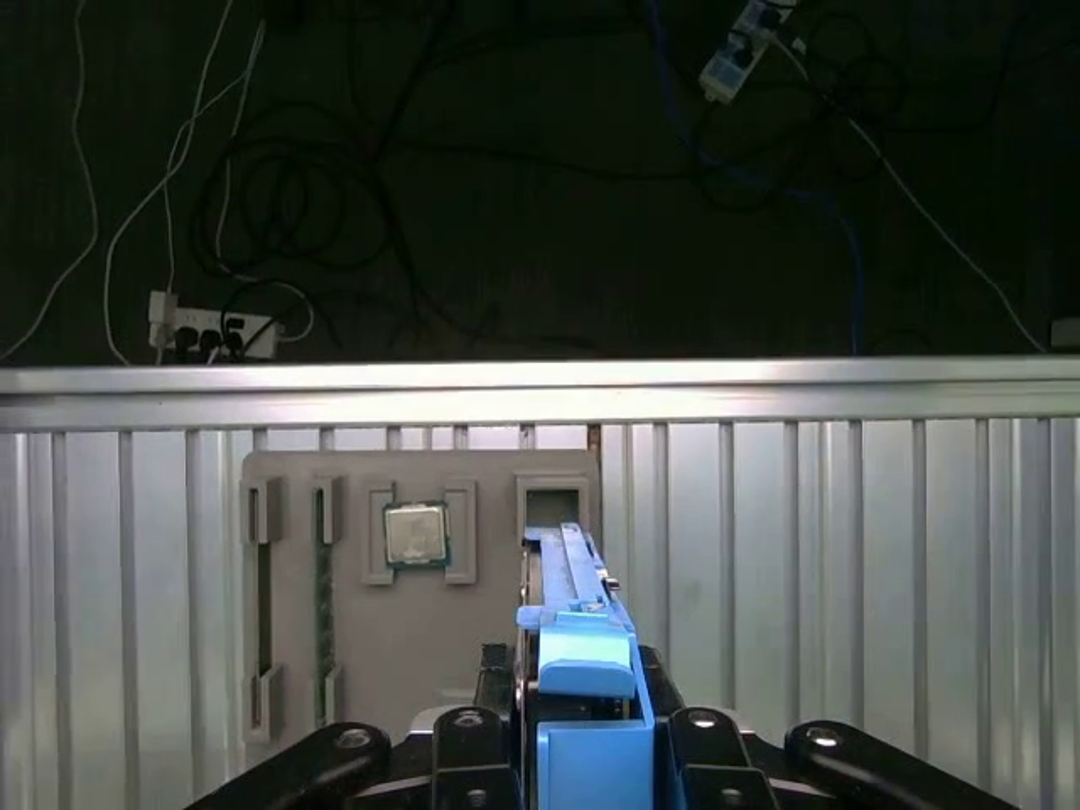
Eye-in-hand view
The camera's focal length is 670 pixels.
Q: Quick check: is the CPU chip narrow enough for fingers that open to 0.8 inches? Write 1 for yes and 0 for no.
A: 0
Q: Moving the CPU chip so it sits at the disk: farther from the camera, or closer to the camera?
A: closer
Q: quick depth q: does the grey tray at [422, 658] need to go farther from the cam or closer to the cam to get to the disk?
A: closer
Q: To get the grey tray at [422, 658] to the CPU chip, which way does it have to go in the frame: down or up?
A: up
